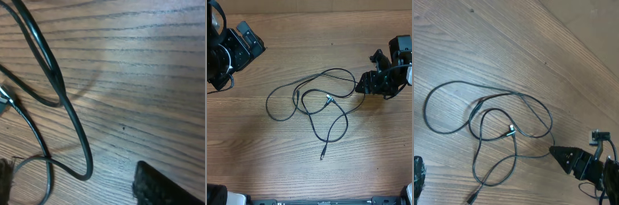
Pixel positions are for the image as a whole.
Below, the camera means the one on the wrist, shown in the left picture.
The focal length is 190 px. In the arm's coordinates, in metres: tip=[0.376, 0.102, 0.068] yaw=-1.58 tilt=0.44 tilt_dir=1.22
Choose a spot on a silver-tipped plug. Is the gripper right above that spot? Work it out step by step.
Silver-tipped plug: at (2, 98)
Spot straight below the gripper: (111, 119)
Gap right in the picture: about -0.116 m
Gap up in the picture: about 0.008 m
Picture right, in the arm's axes = (cos(yaw), sin(yaw)) = (cos(-1.58), sin(-1.58)) = (-0.009, -1.000)
Picture up, in the arm's axes = (-sin(yaw), cos(yaw)) = (1.000, -0.009)
Move = gap right * picture right + gap up * picture up = -0.116 * (-0.009, -1.000) + 0.008 * (1.000, -0.009) = (0.009, 0.116) m
New position = tip + move = (0.376, 0.102) + (0.009, 0.116) = (0.385, 0.218) m
Length of the move = sqrt(0.009^2 + 0.116^2) = 0.116 m
Lined up (within 0.02 m)? 0.116 >= 0.02, so no
